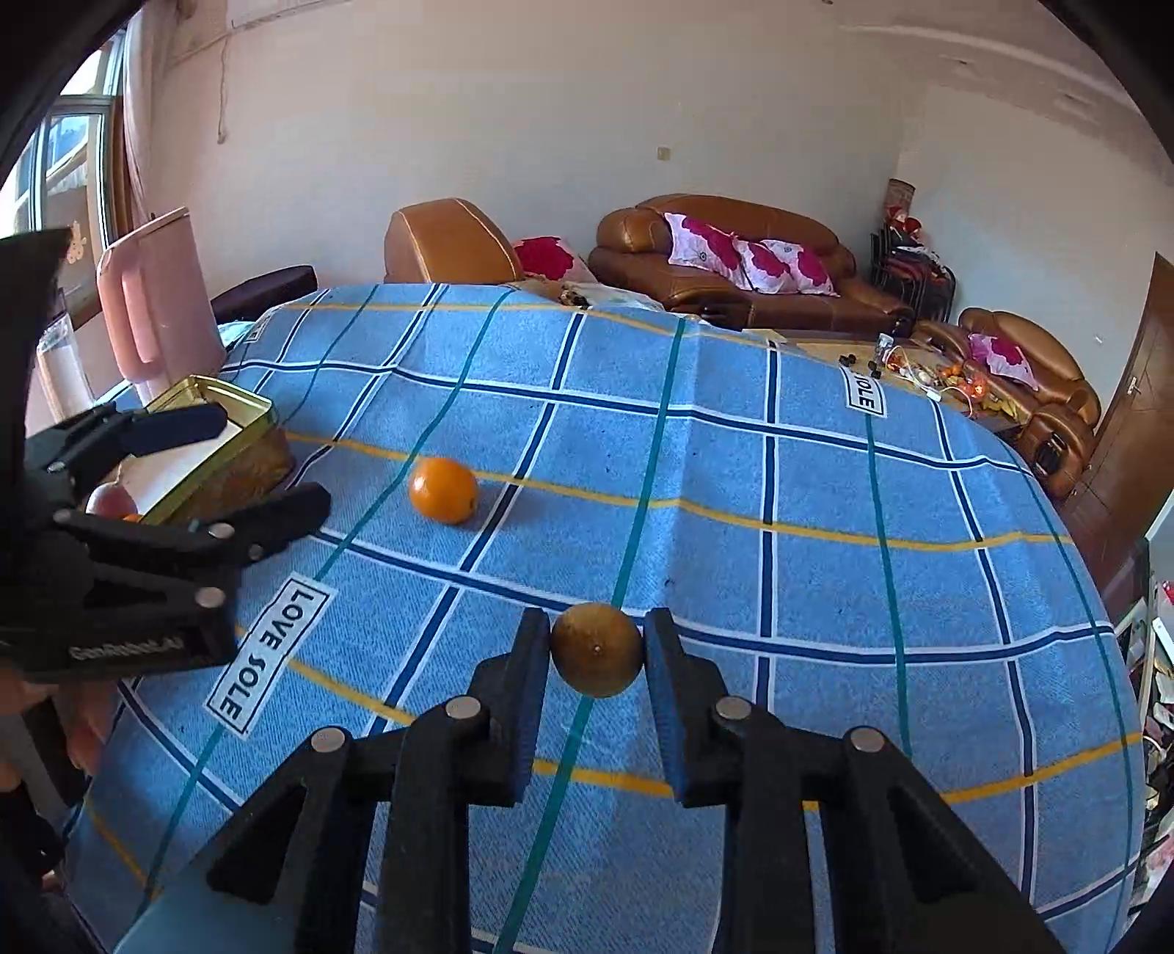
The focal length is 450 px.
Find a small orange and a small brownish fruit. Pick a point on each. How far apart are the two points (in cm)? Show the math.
Small orange: pixel (442, 488), depth ≈ 23.2 cm
Small brownish fruit: pixel (596, 647), depth ≈ 11.1 cm
Difference across the image ≈ 9.3 cm
Depth difference = 23.2 - 11.1 = 12.1 cm
Straight-line distance = √(difference across the image² + depth difference²) = √(9.3² + 12.1²) = 15.3 cm
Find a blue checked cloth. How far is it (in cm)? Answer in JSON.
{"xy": [886, 574], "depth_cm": 21.9}
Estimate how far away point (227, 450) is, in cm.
21.4
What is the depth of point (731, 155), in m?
2.185
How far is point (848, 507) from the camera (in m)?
0.253
